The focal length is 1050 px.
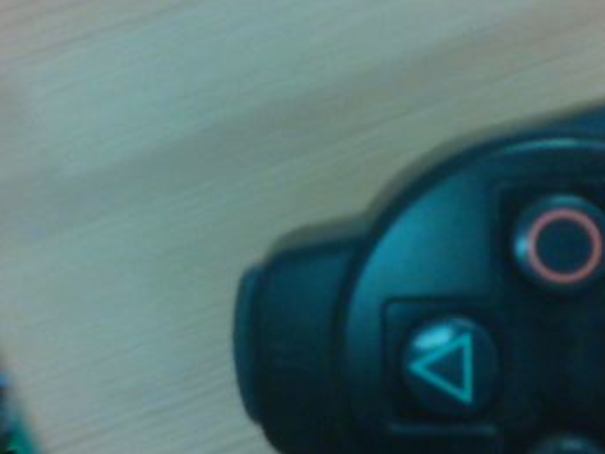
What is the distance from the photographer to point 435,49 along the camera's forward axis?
0.25m

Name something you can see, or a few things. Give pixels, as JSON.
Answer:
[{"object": "gamepad", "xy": [560, 366]}]

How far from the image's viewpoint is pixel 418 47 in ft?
0.82

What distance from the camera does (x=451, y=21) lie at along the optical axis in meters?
0.25

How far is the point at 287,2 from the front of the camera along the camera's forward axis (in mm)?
249
